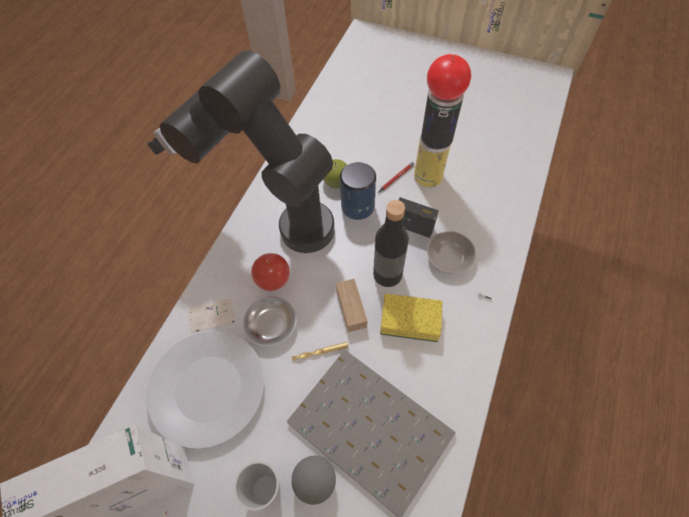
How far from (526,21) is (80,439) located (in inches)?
70.59

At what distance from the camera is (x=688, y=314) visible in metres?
1.703

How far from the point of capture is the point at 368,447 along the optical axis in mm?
802

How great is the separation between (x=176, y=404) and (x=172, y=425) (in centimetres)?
3.8

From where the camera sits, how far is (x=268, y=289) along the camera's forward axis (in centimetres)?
93.0

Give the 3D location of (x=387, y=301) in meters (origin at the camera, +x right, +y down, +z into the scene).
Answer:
(0.081, 0.081, 0.907)

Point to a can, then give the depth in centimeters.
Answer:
(357,190), 95.1 centimeters

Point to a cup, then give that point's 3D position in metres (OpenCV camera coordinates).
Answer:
[257,486], at (-0.143, 0.373, 0.785)

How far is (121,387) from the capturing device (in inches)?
63.88

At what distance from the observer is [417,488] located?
0.769 metres

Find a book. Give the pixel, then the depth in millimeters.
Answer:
(372, 432), 814 millimeters

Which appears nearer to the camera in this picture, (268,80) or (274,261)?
(268,80)

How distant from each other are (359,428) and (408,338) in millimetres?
191

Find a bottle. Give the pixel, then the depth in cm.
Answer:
[391,246], 83.4 cm

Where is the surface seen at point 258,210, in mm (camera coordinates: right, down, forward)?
(-190, -106, 1063)

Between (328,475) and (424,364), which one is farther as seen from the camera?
(424,364)

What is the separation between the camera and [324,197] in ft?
3.530

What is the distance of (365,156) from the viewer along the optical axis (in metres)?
1.133

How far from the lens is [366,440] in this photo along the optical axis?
0.807 metres

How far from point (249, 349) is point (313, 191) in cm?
31.4

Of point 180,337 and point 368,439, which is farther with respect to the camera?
point 180,337
